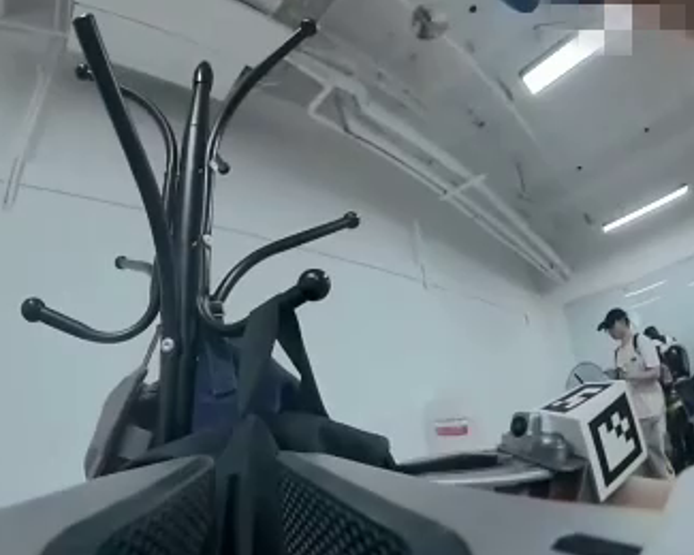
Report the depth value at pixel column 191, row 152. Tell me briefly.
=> In camera coordinates, pixel column 191, row 152 has a depth of 1.0 feet.
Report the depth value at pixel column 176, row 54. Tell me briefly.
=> In camera coordinates, pixel column 176, row 54 has a depth of 3.9 feet.
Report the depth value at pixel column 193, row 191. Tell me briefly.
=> In camera coordinates, pixel column 193, row 191 has a depth of 0.9 feet.
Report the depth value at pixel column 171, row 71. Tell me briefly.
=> In camera coordinates, pixel column 171, row 71 has a depth of 4.2 feet.
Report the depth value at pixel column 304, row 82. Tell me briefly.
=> In camera coordinates, pixel column 304, row 82 has a depth of 6.6 feet.
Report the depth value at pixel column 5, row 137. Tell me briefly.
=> In camera coordinates, pixel column 5, row 137 has a depth of 2.5 feet.
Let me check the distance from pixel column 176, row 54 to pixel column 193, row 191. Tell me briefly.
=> Between pixel column 176, row 54 and pixel column 193, row 191, the distance is 4.8 feet.
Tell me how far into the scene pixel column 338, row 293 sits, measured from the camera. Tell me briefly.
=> The depth of pixel column 338, row 293 is 5.9 feet.
